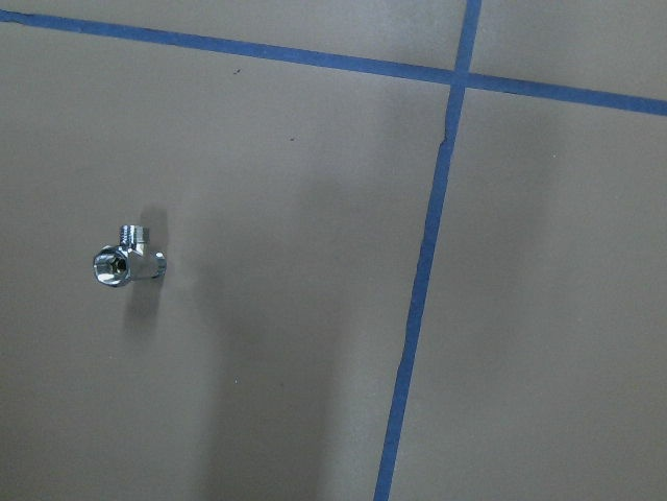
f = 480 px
Query: Quick check: how far is the surface at (326, 269) from the surface at (599, 200) (inches)? Digits only.
Result: 7.7
Query: How much distance separates the camera from the surface at (326, 269) (inches)? Digits only.
Result: 13.8
Query: Find the distance between the surface at (592, 144) and the camera. I need it in inches. Digits only.
Result: 13.1
Query: Work out how far the surface at (618, 268) is from the camera's viewpoint. I need it in inches. Digits only.
Result: 13.0
Query: Roughly how far is the surface at (618, 268) from the surface at (427, 194) in the actual scene (inches)? Digits only.
Result: 5.5
